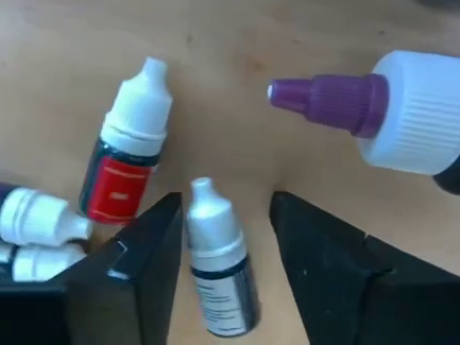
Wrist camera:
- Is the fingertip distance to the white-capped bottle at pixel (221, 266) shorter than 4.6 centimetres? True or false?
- true
